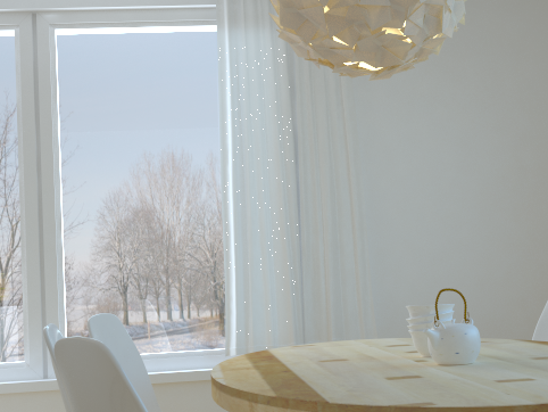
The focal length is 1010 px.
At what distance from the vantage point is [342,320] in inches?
205

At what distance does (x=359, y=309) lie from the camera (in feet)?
17.2

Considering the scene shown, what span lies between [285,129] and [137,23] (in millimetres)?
995

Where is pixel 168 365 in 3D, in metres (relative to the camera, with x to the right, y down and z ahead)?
(-0.55, 0.83, 5.27)

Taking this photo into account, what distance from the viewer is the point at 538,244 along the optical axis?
17.8ft

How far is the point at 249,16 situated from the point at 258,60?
0.79 ft

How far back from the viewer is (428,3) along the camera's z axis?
2.86 meters

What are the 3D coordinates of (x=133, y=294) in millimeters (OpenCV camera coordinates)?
(-735, 462, 5317)

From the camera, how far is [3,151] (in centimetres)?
532

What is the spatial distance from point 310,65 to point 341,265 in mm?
1071

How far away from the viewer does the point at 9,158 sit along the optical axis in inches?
209

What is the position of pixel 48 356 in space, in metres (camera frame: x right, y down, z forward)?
(-1.16, 0.77, 5.22)

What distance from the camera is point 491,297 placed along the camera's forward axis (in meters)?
5.38

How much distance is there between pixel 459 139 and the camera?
5.43 meters

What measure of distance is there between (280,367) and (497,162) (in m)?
2.79

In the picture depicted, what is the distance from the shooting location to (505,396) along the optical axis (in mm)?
2036

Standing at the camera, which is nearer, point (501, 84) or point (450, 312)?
point (450, 312)

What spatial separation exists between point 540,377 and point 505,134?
327cm

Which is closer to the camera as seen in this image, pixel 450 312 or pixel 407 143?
pixel 450 312

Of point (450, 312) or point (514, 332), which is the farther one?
point (514, 332)

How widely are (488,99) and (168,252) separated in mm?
1917
